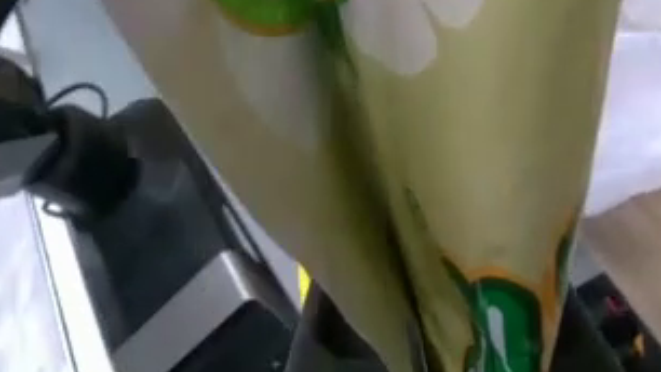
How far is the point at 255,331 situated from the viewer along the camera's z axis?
48.9 cm

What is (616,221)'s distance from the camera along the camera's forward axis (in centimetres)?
35.0

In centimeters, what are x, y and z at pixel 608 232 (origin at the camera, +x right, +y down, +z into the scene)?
(13.9, 2.3, 35.2)

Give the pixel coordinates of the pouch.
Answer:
[374,33]

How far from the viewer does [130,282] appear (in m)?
0.553

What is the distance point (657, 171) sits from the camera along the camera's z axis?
1.062 ft

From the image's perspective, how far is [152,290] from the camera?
540mm

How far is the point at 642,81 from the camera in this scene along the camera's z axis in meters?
0.262

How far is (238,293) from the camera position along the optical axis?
495mm

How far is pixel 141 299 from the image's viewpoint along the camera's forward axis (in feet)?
1.779
